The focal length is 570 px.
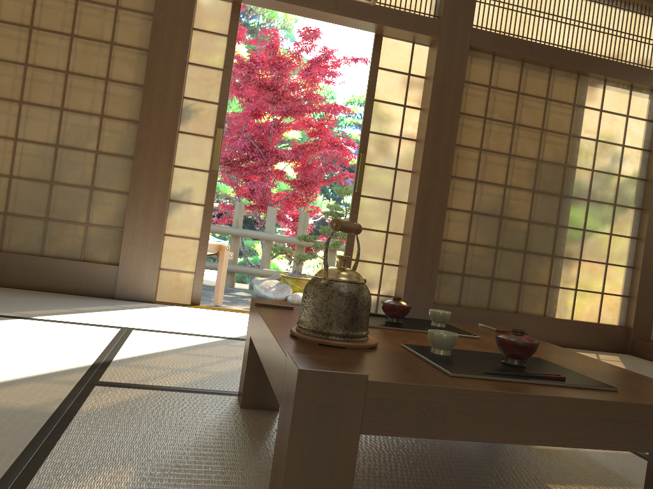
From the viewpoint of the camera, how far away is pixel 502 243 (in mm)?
4531

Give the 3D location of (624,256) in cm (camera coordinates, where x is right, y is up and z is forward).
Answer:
(252, -10, 477)

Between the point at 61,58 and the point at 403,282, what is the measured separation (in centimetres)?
287

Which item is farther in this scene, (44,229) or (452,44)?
(452,44)

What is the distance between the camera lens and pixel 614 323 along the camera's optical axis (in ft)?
15.7

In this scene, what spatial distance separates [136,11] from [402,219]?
2.43 metres

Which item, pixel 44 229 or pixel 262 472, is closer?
pixel 262 472

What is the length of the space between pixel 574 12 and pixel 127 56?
351 centimetres

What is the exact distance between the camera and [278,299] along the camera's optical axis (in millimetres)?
5776

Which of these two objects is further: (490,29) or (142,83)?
(490,29)

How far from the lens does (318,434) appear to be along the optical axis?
3.30ft

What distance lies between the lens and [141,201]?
3849 millimetres

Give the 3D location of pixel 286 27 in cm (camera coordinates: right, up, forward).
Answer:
(-74, 399, 1040)

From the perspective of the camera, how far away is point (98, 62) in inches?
151

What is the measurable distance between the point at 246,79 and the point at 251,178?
1893mm

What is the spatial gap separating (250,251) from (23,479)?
9.26 m

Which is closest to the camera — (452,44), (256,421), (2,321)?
(256,421)

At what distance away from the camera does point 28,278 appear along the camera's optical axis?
3.75 metres

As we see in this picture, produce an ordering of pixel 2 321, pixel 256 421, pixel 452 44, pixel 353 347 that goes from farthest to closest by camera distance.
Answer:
pixel 452 44 > pixel 2 321 > pixel 256 421 > pixel 353 347

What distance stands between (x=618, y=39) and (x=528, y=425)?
461cm

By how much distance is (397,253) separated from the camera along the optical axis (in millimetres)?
4460

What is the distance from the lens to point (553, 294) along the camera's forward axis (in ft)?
15.2

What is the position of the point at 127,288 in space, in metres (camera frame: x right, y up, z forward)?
(-1.36, -0.30, 3.85)
